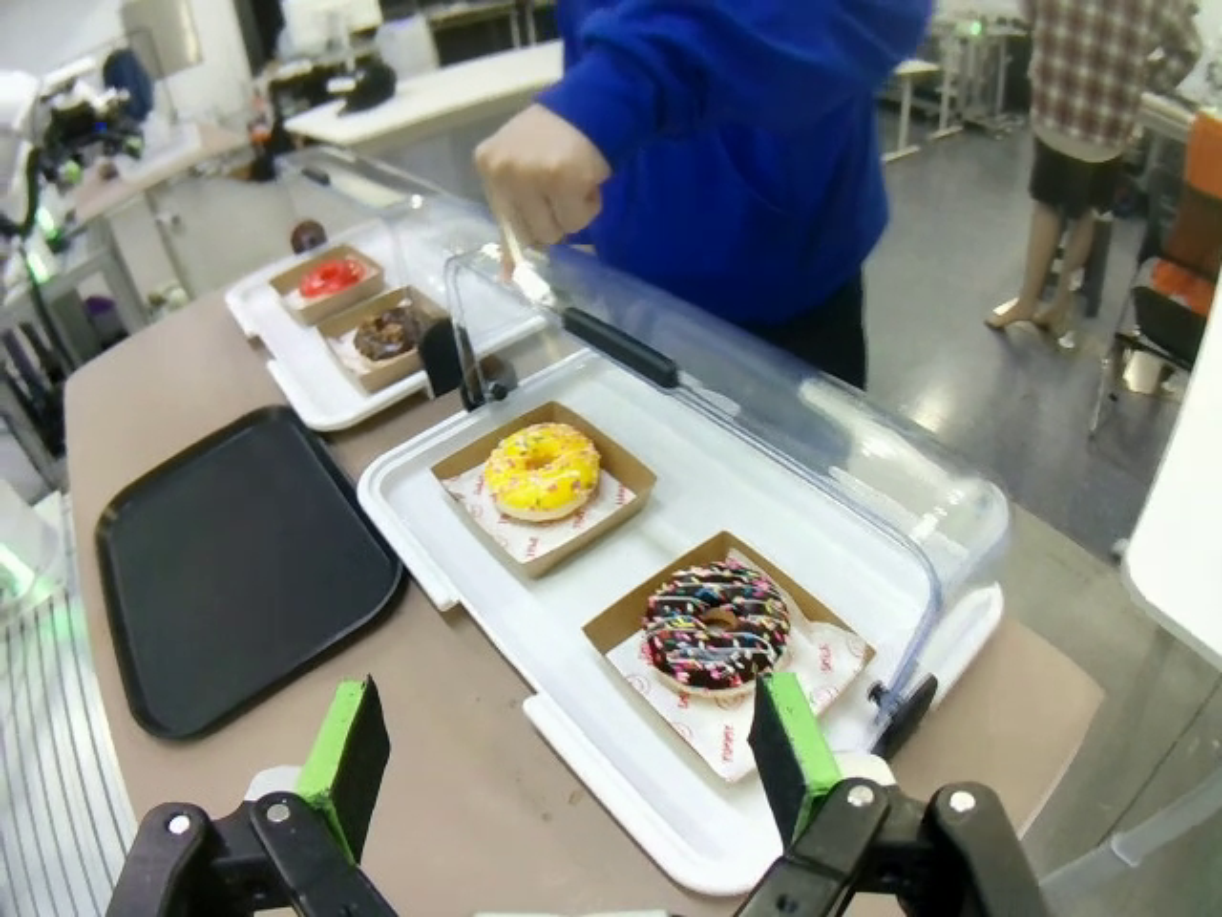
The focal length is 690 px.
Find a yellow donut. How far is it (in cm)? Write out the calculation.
Position in the image: (541, 476)
Opposite edges: (493, 498), (595, 447)
Apparent size = √((595 − 493)² + (498 − 447)²) = 114 px
Real size ≈ 9.1 cm
Distance = focal length × real size ÷ apparent size = 690 × 9.1 ÷ 114 = 55.1 cm
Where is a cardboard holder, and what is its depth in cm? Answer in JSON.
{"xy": [621, 463], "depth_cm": 55.3}
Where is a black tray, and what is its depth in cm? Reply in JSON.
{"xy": [243, 562], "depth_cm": 54.2}
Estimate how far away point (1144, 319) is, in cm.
147.8
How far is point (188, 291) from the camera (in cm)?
266.7
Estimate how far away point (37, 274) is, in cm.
149.3
